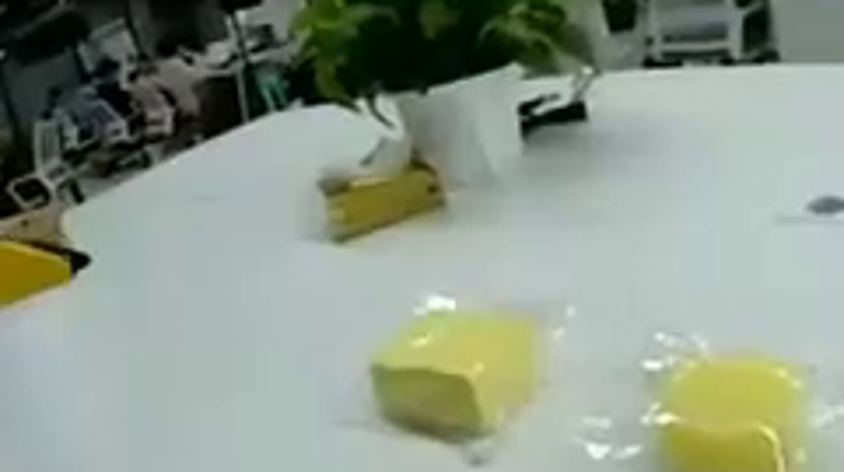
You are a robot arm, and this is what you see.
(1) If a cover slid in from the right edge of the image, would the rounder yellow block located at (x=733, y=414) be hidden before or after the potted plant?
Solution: before
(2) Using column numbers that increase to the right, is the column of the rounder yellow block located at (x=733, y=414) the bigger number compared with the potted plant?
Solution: yes
